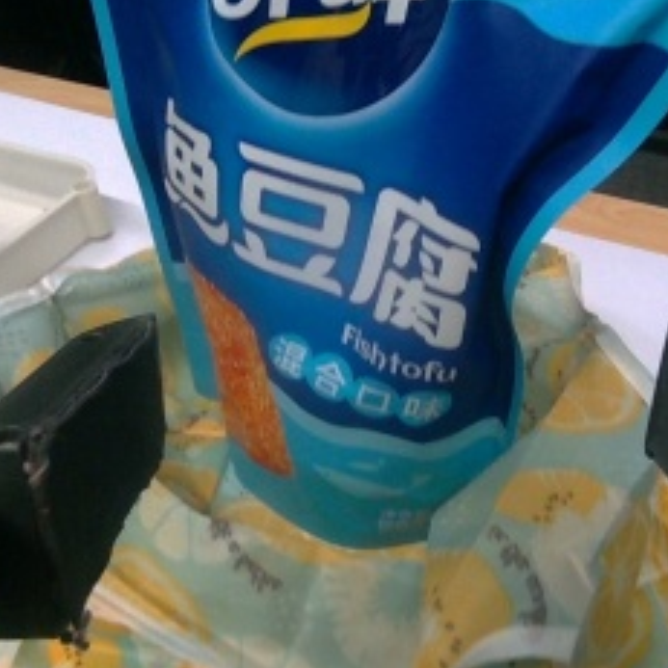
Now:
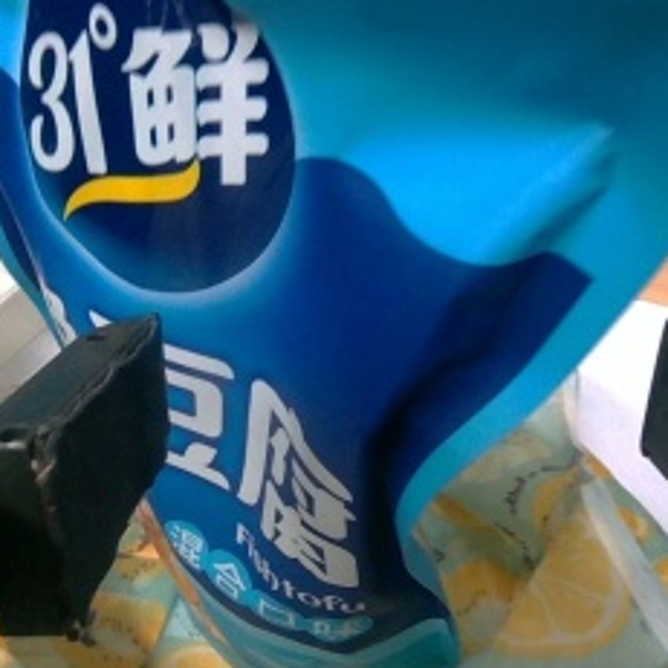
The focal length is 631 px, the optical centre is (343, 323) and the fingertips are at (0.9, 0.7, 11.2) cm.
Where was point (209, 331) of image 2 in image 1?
[350, 149]
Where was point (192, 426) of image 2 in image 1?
[316, 239]
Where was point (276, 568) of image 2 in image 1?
[386, 345]
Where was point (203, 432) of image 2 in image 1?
[326, 243]
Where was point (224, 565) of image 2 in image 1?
[326, 366]
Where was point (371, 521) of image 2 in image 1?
[486, 273]
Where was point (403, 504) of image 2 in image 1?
[514, 256]
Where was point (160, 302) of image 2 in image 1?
[313, 125]
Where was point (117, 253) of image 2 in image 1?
[278, 86]
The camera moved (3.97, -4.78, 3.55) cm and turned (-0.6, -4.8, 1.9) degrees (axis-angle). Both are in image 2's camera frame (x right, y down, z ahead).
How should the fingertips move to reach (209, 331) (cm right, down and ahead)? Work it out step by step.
Match in image 1: (350, 149)
Lens distortion: small
Corrected for the turn = (350, 149) rotated by (0.6, 4.8, -1.9) degrees = (397, 140)
Shift in y = 140 - 331 = -191 px
Pixels from centre = 140 - 323 = -183 px
Depth = (focal length × move down - pixels from centre × move ahead) / shift = (631 × (-4.78) - (-183) × 3.55) / (-191) = (-3016.18 - (-649.65)) / (-191) = -2366.53 / (-191) = 12.4 cm
Right of the camera = (x - centre x) × depth / focal length = (209 - 343) × 12.4 / 631 = -2.6 cm
Down from the camera = (y - centre y) × depth / focal length = (331 - 323) × 12.4 / 631 = 0.2 cm
From the fingertips = (right, down, depth) - fingertips = (-2.6, 0.2, 12.4) - (0.9, 0.7, 11.2) = (-3.5, -0.5, 1.2) cm
If I closed now, would that point be between the fingertips? maybe
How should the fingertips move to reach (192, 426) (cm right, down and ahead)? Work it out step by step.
Match in image 1: (316, 239)
Lens distortion: small
Corrected for the turn = (316, 239) rotated by (0.6, 4.8, -1.9) degrees = (366, 232)
Shift in y = 232 - 426 = -194 px
Pixels from centre = 232 - 323 = -91 px
Depth = (focal length × move down - pixels from centre × move ahead) / shift = (631 × (-4.78) - (-91) × 3.55) / (-194) = (-3016.18 - (-323.05)) / (-194) = -2693.13 / (-194) = 13.9 cm
Right of the camera = (x - centre x) × depth / focal length = (192 - 343) × 13.9 / 631 = -3.3 cm
Down from the camera = (y - centre y) × depth / focal length = (426 - 323) × 13.9 / 631 = 2.3 cm
From the fingertips = (right, down, depth) - fingertips = (-3.3, 2.3, 13.9) - (0.9, 0.7, 11.2) = (-4.2, 1.6, 2.7) cm
If I closed now, would that point be between the fingertips? no
